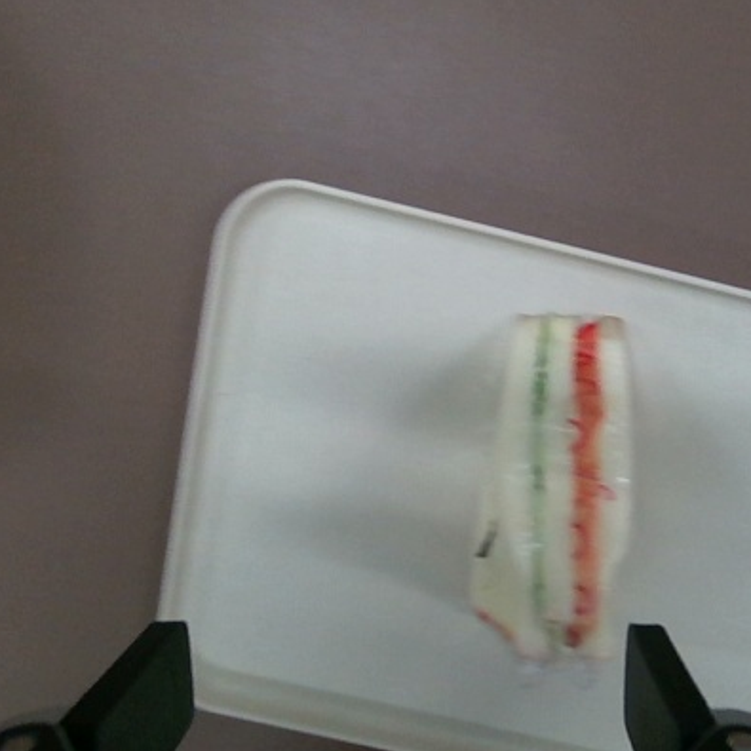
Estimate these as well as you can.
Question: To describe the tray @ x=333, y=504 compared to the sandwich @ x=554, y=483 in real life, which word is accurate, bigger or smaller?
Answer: bigger

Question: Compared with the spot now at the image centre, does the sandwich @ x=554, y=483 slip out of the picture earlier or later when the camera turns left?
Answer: earlier

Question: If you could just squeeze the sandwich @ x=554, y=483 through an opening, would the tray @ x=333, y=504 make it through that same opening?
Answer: no

